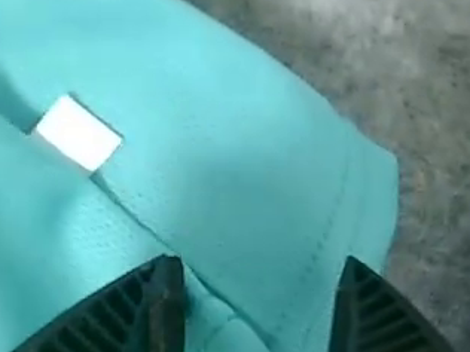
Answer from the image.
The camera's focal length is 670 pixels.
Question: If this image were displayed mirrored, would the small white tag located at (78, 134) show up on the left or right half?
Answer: right

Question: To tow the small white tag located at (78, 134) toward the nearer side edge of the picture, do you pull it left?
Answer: yes

